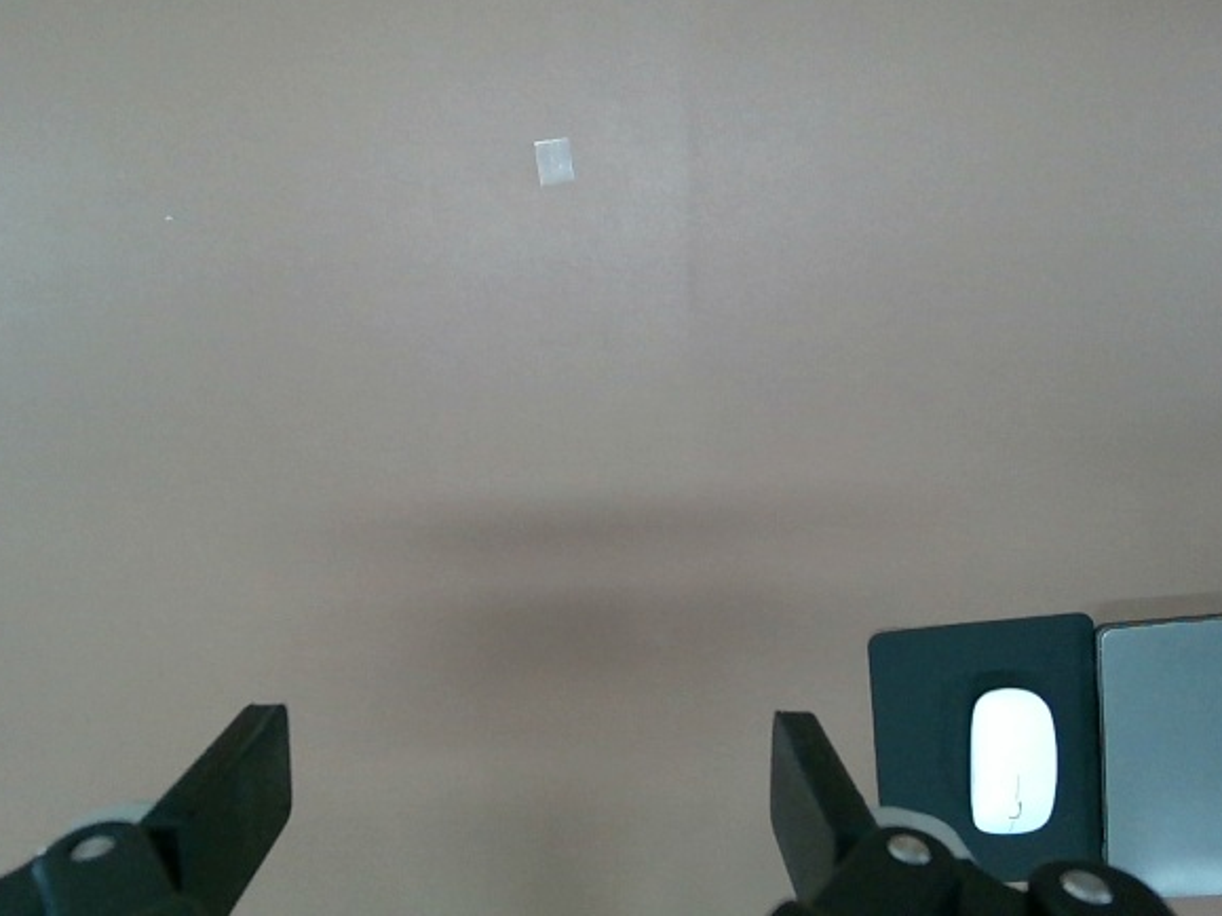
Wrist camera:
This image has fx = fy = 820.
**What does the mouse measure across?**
The real width of the mouse is roughly 5.9 cm.

